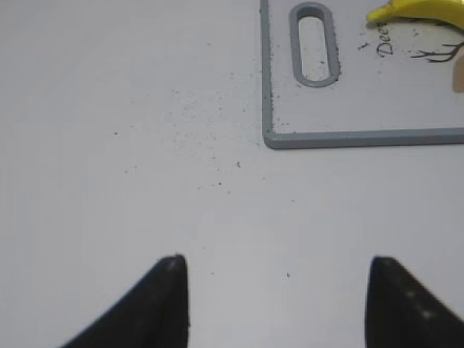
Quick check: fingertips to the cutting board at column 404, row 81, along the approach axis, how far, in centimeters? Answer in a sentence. In the gripper's forward direction, the gap from the tips to the cutting board at column 404, row 81 measures 33.4cm.
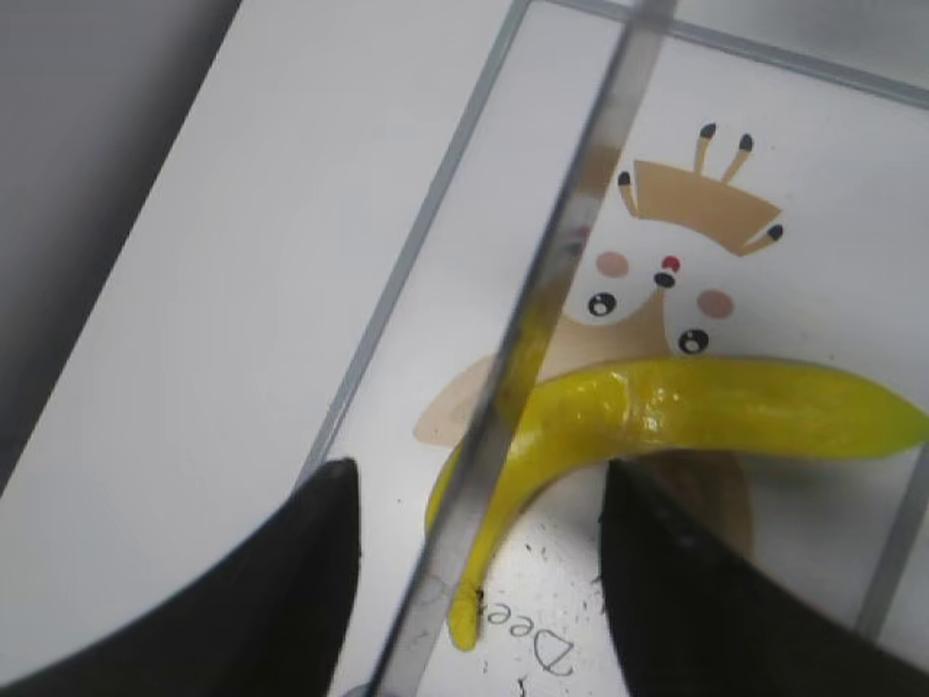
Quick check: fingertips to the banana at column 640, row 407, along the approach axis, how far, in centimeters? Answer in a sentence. In the gripper's forward direction, the gap from the tips to the banana at column 640, row 407 measures 13.2cm.
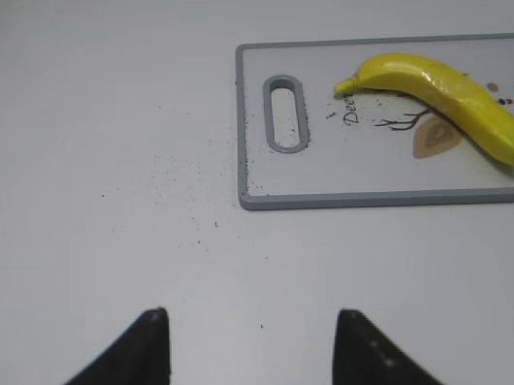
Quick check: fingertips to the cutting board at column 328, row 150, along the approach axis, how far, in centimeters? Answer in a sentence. In the gripper's forward direction, the gap from the tips to the cutting board at column 328, row 150 measures 33.5cm.
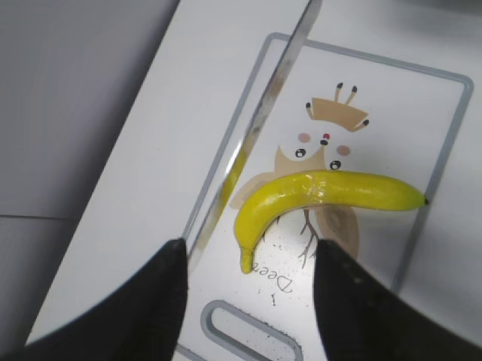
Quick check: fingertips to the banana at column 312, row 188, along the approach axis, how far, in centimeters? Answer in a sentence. In the gripper's forward direction, the gap from the tips to the banana at column 312, row 188 measures 22.5cm.
